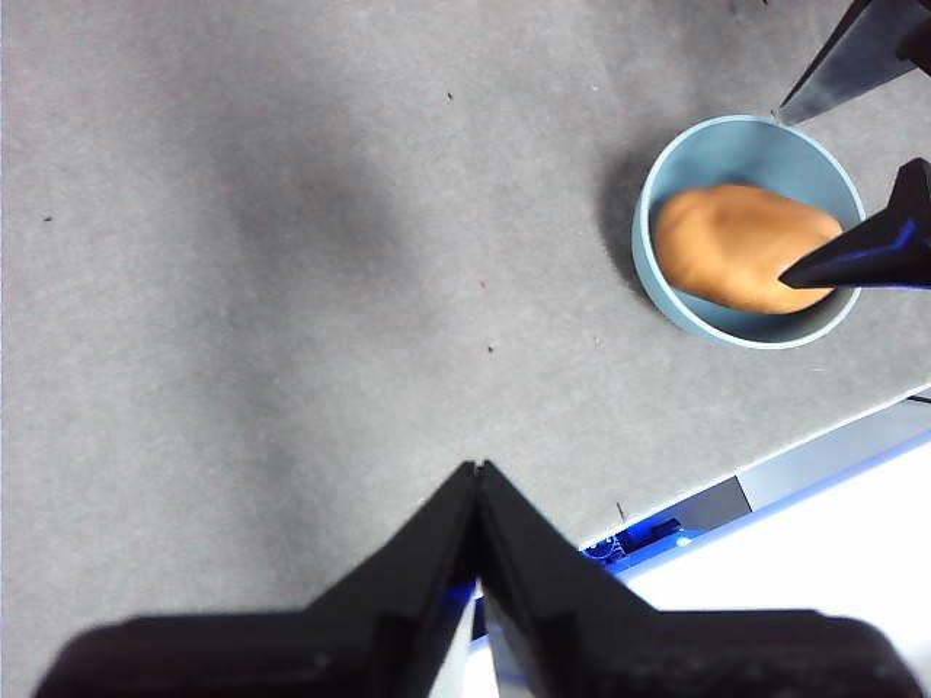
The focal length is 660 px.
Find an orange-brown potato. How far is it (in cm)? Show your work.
Location: (738, 246)
Endpoints: (733, 307), (757, 186)
Size in the image = √((757 - 733)² + (307 - 186)²) = 123 px
Actual size ≈ 6.1 cm
Depth = focal length × actual size / size in the image = 660 × 6.1 / 123 = 32.7 cm
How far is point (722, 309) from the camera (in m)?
0.360
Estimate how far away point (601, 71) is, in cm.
39.0
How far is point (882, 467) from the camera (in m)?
0.372
